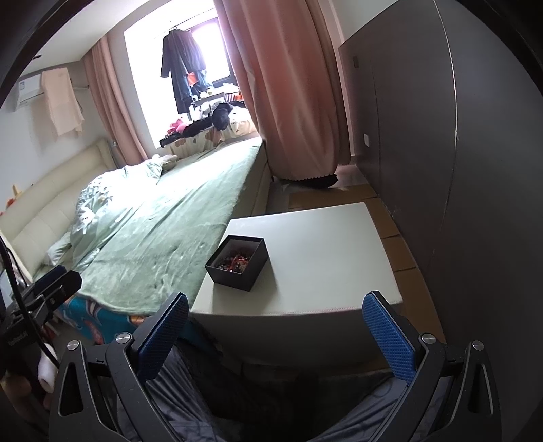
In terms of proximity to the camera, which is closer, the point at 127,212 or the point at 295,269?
the point at 295,269

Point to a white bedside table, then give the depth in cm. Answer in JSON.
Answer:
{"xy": [322, 251], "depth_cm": 48.8}

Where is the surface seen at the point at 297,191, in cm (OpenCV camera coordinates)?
(18.8, -34.9, 169.9)

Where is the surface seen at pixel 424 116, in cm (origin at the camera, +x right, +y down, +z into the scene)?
(57.4, -44.8, 55.1)

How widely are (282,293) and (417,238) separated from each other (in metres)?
0.799

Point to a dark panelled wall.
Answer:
(475, 169)

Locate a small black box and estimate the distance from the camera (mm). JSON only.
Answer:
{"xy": [238, 262], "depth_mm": 475}

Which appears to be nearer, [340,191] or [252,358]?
[252,358]

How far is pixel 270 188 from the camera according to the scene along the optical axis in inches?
72.51

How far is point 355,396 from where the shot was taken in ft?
1.606

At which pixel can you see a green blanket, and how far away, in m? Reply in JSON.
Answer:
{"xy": [163, 231], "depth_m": 0.763}

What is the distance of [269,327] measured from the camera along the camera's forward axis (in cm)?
40.0

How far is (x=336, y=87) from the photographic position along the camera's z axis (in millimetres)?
1361

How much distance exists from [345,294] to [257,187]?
976 millimetres

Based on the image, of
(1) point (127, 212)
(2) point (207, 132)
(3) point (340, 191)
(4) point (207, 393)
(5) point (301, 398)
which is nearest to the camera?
(4) point (207, 393)

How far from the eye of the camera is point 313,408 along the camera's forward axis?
1.435ft

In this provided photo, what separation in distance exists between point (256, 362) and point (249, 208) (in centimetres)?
68.7

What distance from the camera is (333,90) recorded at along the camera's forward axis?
1.363m

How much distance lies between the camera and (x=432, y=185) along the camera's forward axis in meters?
0.637

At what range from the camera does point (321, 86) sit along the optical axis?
1313 mm

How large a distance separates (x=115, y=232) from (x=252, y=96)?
4.540 feet
